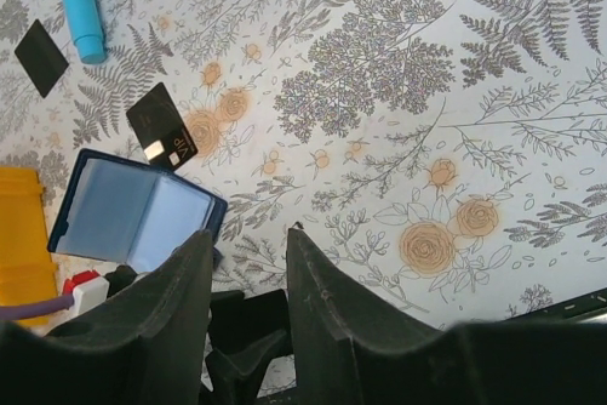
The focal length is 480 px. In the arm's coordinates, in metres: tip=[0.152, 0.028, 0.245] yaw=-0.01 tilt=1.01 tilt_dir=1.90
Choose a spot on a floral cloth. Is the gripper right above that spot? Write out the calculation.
Floral cloth: at (395, 64)
Where the gripper would land: (393, 223)
Offset right in the picture ~ 0.003 m
Offset up in the picture ~ 0.121 m
Picture right, in the arm's axes = (cos(yaw), sin(yaw)) = (cos(-0.01), sin(-0.01)) = (1.000, -0.010)
Picture up, in the arm's axes = (-sin(yaw), cos(yaw)) = (0.010, 1.000)
Move = offset right * picture right + offset up * picture up = 0.003 * (1.000, -0.010) + 0.121 * (0.010, 1.000) = (0.004, 0.121) m
Target = tip + move = (0.152, 0.028) + (0.004, 0.121) = (0.156, 0.149) m
Distance to move = sqrt(0.004**2 + 0.121**2) = 0.121 m
Lined up (within 0.02 m)? 0.121 >= 0.02, so no
